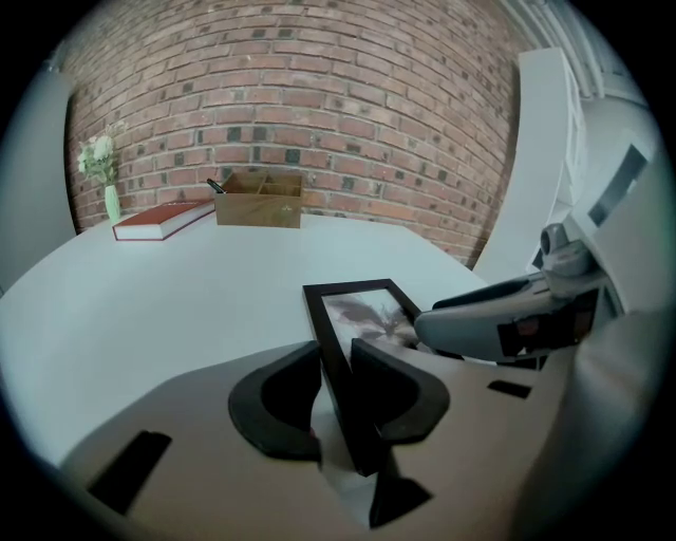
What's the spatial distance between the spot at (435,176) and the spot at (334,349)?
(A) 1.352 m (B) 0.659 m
B
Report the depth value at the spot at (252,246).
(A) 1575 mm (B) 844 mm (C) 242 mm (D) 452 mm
C
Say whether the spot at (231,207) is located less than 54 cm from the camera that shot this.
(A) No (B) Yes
B
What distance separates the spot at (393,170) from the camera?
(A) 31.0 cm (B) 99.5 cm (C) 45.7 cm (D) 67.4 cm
C
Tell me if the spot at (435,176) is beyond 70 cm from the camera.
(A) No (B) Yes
A
